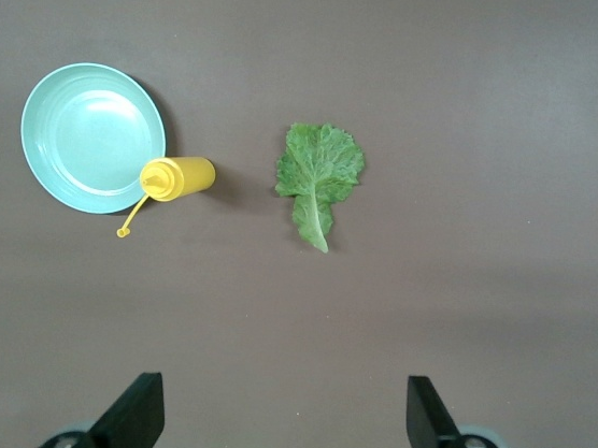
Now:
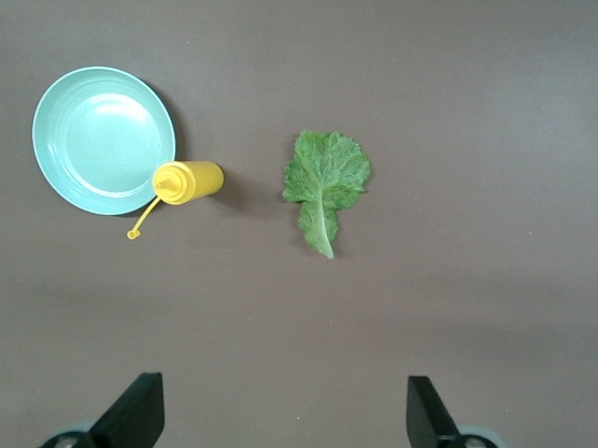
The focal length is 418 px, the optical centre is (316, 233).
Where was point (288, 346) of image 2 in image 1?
[285, 342]
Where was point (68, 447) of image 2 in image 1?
on the gripper
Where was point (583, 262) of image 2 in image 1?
[583, 251]
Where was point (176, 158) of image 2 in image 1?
[167, 154]
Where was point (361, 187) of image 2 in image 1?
[355, 179]
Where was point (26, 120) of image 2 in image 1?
[15, 120]
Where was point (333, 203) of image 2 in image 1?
[327, 196]
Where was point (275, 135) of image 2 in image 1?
[267, 129]
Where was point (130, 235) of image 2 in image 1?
[120, 233]
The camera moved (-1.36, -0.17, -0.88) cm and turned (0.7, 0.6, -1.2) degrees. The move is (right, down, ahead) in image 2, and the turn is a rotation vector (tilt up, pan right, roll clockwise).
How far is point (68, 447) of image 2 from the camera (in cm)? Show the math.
Same point in image 1: it moves with the camera, so can't triangulate
Depth ≈ 10.4 cm
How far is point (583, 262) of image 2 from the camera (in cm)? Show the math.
Same point in image 1: (583, 251)
Lens distortion: small
Corrected for the turn = (583, 251) rotated by (-0.7, -0.6, 1.2) degrees = (577, 261)
Parallax in x = 577 - 583 = -6 px, too small to triangulate
Depth ≈ 59.6 cm
